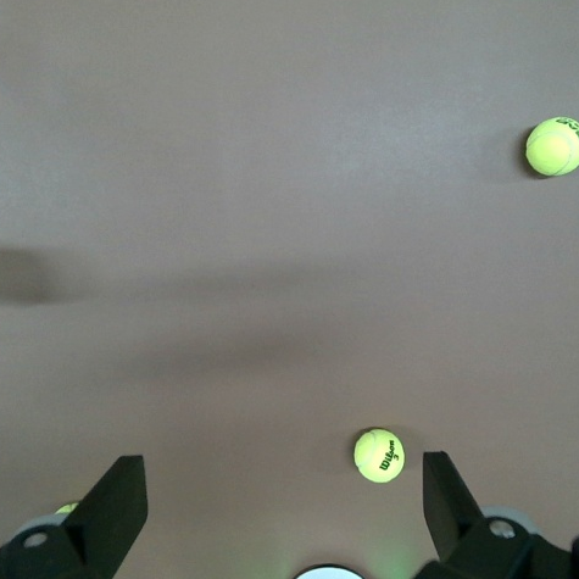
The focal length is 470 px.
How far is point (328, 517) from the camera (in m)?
0.70
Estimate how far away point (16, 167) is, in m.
0.61
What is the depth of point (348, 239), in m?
0.62
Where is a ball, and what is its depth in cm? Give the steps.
Location: (379, 457)
Endpoints: (379, 428), (379, 483)
Size in pixels = 483 - 428 = 55 px
Physical size ~ 7.1 cm
Distance = focal length * physical size / size in pixels = 470 * 7.1 / 55 = 60.7 cm
